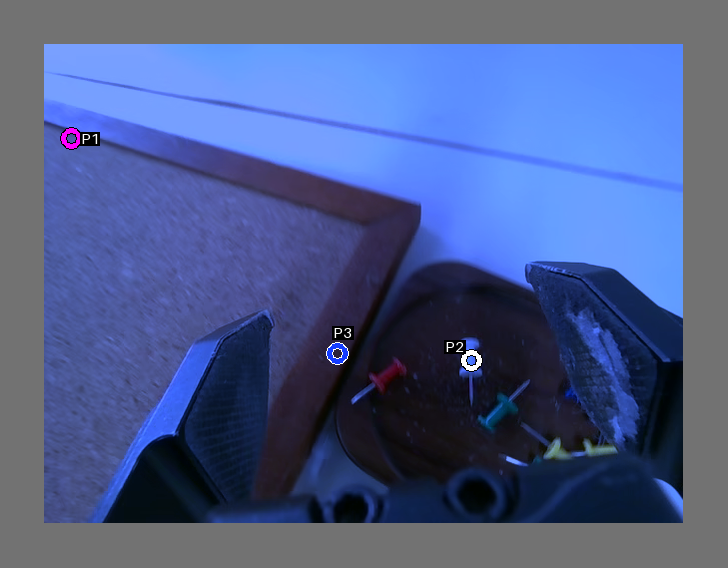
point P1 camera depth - 0.25 m.
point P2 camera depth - 0.16 m.
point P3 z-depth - 0.16 m.
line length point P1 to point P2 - 0.28 m.
